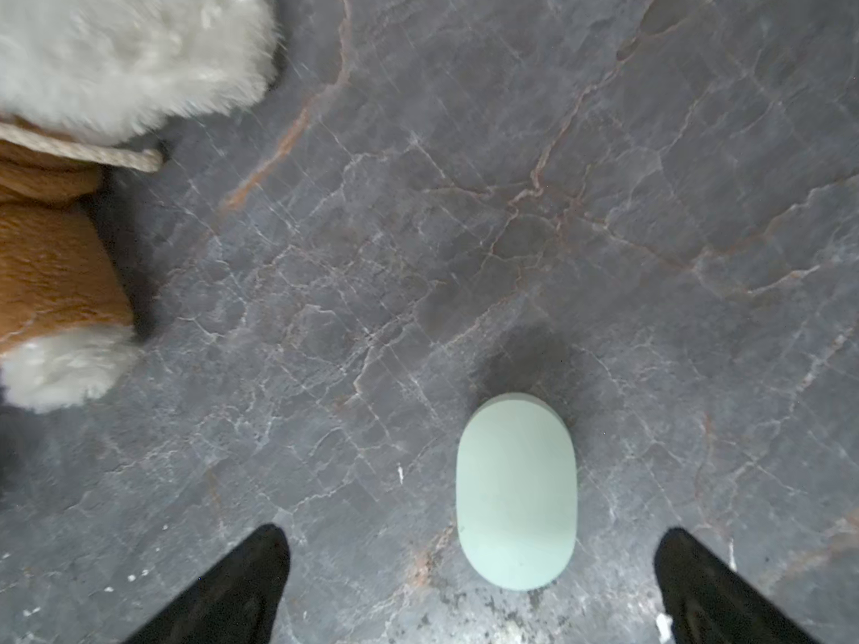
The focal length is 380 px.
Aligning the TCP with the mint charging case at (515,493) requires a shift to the right.
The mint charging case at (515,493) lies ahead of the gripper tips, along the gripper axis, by 2.8cm.
